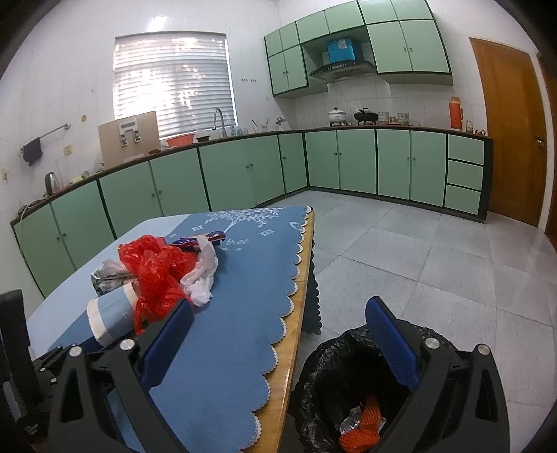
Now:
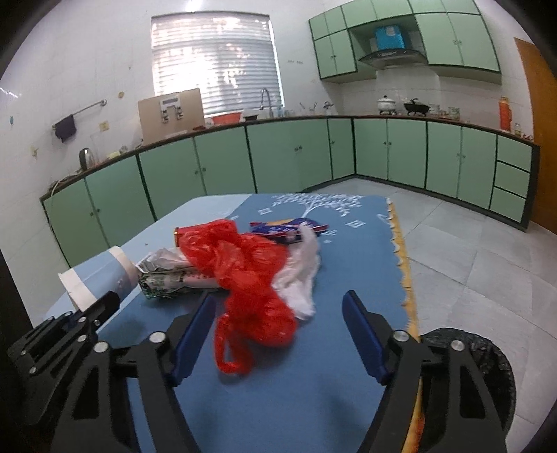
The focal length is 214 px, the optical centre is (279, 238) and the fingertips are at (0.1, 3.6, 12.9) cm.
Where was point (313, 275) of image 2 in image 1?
[212, 273]
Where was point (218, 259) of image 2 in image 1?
[141, 264]
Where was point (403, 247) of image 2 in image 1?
[309, 249]
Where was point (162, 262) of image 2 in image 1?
[108, 270]
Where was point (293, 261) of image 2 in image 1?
[199, 264]
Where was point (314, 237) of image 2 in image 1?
[209, 244]
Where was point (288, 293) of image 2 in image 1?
[193, 288]
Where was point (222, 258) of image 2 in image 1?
[143, 262]
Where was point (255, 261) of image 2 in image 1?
[168, 264]
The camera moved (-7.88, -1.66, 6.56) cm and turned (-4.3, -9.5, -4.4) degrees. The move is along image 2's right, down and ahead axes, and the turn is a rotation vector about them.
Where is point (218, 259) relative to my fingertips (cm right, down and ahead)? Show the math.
In image 1: (141, 264)
Lens distortion: too large to triangulate
Estimated depth ~ 18.3 cm
Right of the camera ~ -5.4 cm
Down from the camera ~ 1.9 cm
From the fingertips = (right, down, depth) - fingertips = (-5.4, 1.9, 18.3) - (0.1, 3.6, 12.9) = (-5.5, -1.7, 5.4) cm
Between the fingers? no
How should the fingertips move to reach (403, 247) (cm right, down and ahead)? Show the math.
In image 1: (309, 249)
Lens distortion: too large to triangulate
Estimated depth ~ 28.8 cm
Right of the camera ~ 19.1 cm
Down from the camera ~ 1.4 cm
From the fingertips = (right, down, depth) - fingertips = (19.1, 1.4, 28.8) - (0.1, 3.6, 12.9) = (19.0, -2.2, 15.9) cm
Between the fingers? no
